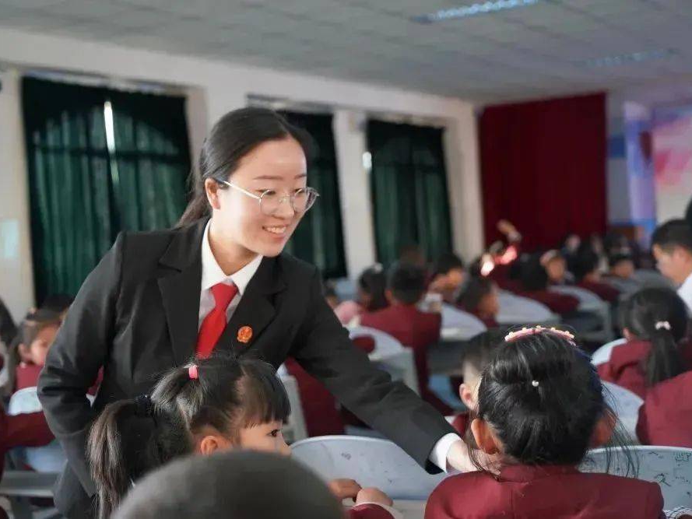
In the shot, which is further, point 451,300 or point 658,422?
point 451,300

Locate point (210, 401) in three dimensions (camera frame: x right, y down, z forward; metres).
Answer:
(-0.23, 0.24, 1.46)

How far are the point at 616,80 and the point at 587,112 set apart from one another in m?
1.16

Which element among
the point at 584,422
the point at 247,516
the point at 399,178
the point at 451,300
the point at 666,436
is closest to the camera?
the point at 247,516

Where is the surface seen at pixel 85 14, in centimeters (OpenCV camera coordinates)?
(-168, -158, 568)

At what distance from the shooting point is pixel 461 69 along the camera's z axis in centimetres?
867

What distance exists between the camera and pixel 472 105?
1169cm

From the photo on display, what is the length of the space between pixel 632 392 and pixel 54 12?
4427 millimetres

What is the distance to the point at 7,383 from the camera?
3928mm

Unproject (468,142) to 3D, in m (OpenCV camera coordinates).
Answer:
(1.64, -1.55, 11.61)

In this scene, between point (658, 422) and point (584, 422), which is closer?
point (584, 422)

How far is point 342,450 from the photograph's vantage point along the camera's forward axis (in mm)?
1940

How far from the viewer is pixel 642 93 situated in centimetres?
1118

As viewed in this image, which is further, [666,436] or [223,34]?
[223,34]

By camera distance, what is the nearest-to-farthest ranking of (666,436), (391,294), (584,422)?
(584,422) → (666,436) → (391,294)

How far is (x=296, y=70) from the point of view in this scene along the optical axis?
8259mm

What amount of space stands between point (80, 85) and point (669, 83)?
698 cm

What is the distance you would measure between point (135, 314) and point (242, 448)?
112 cm

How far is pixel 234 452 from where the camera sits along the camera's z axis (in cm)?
54

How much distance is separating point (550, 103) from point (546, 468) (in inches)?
420

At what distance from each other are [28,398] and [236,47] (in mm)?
4477

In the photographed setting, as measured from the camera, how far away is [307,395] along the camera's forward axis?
12.6ft

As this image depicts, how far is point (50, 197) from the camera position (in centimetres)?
659
